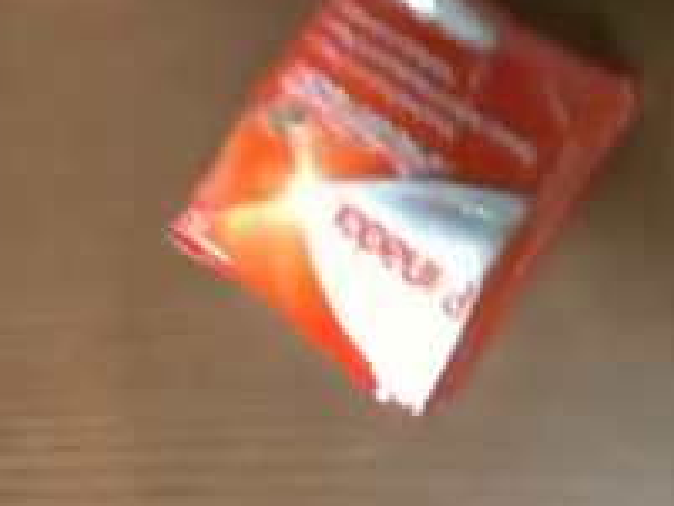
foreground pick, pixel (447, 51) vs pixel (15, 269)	pixel (447, 51)
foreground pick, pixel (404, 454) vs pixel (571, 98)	pixel (571, 98)
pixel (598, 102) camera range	225 millimeters
